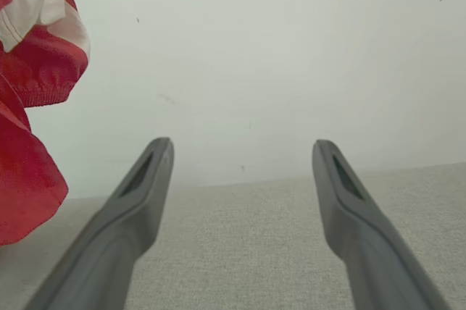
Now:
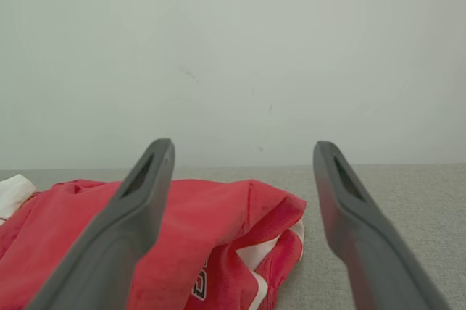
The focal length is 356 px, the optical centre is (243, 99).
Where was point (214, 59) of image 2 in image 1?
[193, 85]
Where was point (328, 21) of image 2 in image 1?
[297, 42]
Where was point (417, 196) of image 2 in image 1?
[385, 200]
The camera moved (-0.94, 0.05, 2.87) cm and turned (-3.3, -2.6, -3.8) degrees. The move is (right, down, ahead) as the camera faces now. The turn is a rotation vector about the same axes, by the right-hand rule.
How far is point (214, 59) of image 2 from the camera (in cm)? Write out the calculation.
In image 1: (193, 85)
Lens distortion: small
With the camera's turn undone = (193, 85) rotated by (3.3, 2.6, 3.8) degrees = (211, 62)
Disparity in x = 211 - 214 = -3 px, too small to triangulate
Estimated depth ~ 65.5 cm
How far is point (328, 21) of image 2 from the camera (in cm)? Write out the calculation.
In image 1: (297, 42)
Lens distortion: small
With the camera's turn undone = (297, 42) rotated by (3.3, 2.6, 3.8) degrees = (319, 25)
Disparity in x = 319 - 328 = -9 px, too small to triangulate
Estimated depth ~ 59.7 cm
